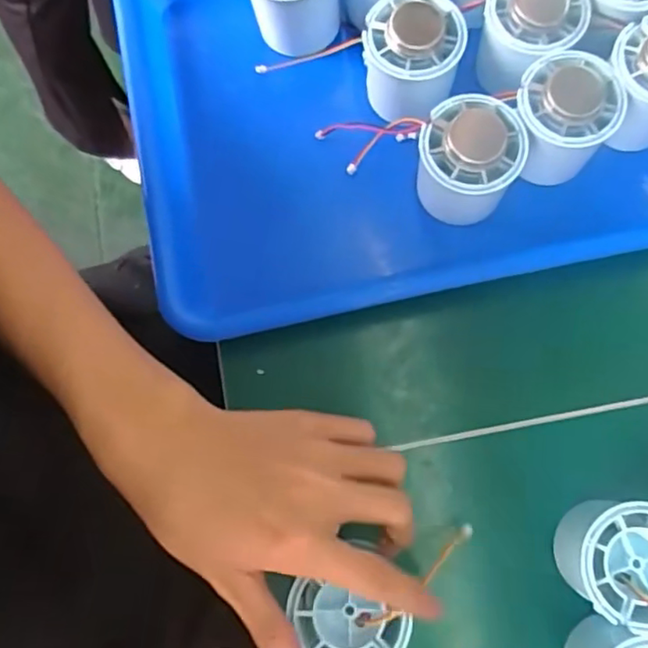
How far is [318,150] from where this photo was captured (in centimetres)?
36.8

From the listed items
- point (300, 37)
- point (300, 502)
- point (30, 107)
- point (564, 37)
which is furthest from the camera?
point (30, 107)

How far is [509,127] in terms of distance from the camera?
31.1 cm

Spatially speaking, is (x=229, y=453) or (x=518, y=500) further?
(x=518, y=500)

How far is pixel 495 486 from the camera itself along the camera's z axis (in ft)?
1.376

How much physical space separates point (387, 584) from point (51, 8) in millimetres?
831

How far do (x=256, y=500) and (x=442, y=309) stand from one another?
0.568 ft

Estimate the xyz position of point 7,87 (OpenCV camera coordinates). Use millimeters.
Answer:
(-619, -463, 1230)

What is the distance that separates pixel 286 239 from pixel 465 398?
0.451 ft

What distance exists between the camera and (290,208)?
1.182 feet

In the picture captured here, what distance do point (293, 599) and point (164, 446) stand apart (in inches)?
3.61

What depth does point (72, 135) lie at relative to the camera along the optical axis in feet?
3.558

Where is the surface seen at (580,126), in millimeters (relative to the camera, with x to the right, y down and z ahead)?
(133, -102, 308)

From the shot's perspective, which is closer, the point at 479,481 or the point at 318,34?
the point at 318,34

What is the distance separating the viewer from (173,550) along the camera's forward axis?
0.267m

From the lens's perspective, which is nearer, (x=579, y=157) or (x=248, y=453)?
(x=248, y=453)

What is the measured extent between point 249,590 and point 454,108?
253mm

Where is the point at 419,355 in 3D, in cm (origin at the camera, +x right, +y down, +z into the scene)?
(5.7, 1.9, 35.5)

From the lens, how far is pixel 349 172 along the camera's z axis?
35.9 centimetres

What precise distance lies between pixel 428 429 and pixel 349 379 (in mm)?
52

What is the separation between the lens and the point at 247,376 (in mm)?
349

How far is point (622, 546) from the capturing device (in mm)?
277

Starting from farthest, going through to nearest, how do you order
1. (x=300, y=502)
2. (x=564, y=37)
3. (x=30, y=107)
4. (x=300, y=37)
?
1. (x=30, y=107)
2. (x=300, y=37)
3. (x=564, y=37)
4. (x=300, y=502)
